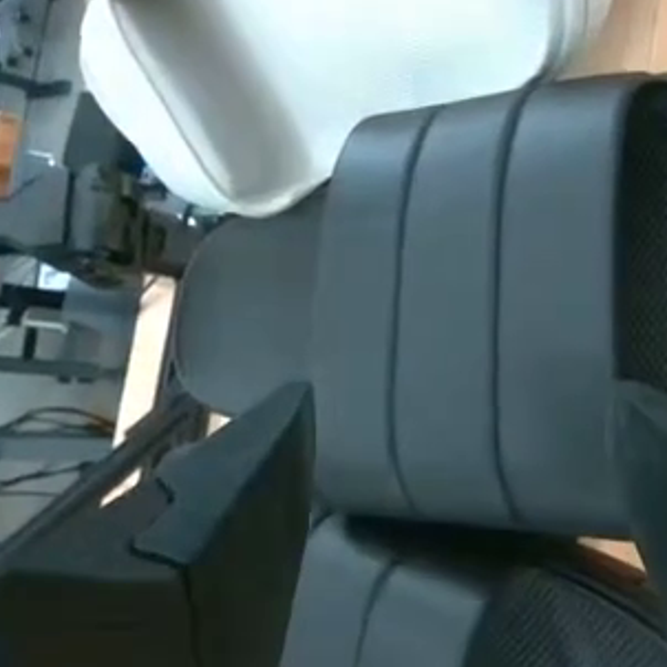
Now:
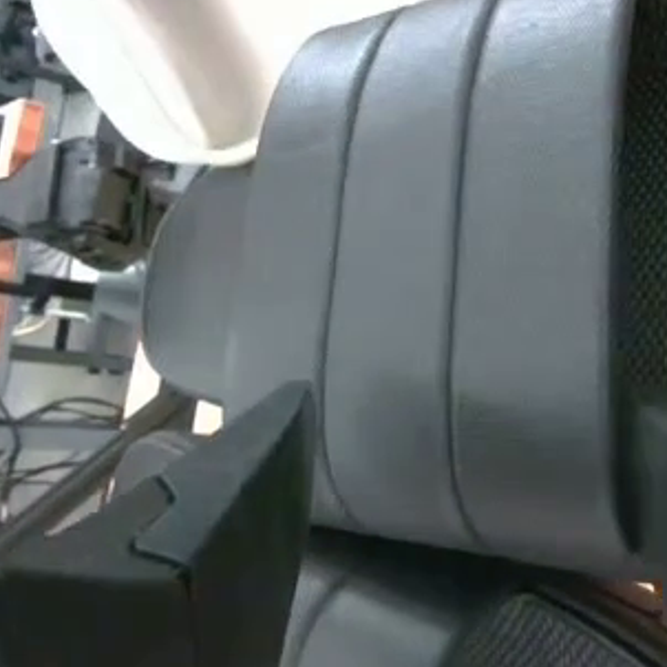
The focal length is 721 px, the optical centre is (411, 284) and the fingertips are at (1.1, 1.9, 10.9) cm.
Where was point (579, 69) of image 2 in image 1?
[588, 175]
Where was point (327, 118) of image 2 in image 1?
[384, 197]
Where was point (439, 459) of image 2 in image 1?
[487, 455]
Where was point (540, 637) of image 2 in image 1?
[549, 602]
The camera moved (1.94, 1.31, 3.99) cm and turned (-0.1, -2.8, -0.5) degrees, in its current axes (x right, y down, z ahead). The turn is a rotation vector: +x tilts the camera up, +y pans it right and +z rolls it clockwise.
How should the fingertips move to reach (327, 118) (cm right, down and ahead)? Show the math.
In image 1: (384, 197)
Lens distortion: small
Without the rotation = (384, 197) rotated by (0.1, 2.8, 0.5) degrees = (420, 196)
Parallax in x = 420 - 327 = 93 px
Pixels from centre = 420 - 411 = 9 px
Depth = (focal length * move right - pixels from centre * move ahead) / parallax = (721 * 1.94 - 9 * 3.99) / 93 = (1398.74 - 35.91) / 93 = 1362.83 / 93 = 14.7 cm
Right of the camera = (x - centre x) * depth / focal length = (327 - 411) * 14.7 / 721 = -1.7 cm
Down from the camera = (y - centre y) * depth / focal length = (118 - 284) * 14.7 / 721 = -3.4 cm
Offset = (right, down, depth) - fingertips = (-1.7, -3.4, 14.7) - (1.1, 1.9, 10.9) = (-2.8, -5.3, 3.8) cm
Between the fingers? no
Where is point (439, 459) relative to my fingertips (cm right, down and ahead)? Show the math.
In image 1: (487, 455)
Lens distortion: small
Without the rotation = (487, 455) rotated by (0.1, 2.8, 0.5) degrees = (521, 456)
Parallax in x = 521 - 439 = 82 px
Pixels from centre = 521 - 411 = 110 px
Depth = (focal length * move right - pixels from centre * move ahead) / parallax = (721 * 1.94 - 110 * 3.99) / 82 = (1398.74 - 438.9) / 82 = 959.84 / 82 = 11.7 cm
Right of the camera = (x - centre x) * depth / focal length = (439 - 411) * 11.7 / 721 = 0.5 cm
Down from the camera = (y - centre y) * depth / focal length = (459 - 284) * 11.7 / 721 = 2.8 cm
Offset = (right, down, depth) - fingertips = (0.5, 2.8, 11.7) - (1.1, 1.9, 10.9) = (-0.6, 0.9, 0.8) cm
Between the fingers? maybe
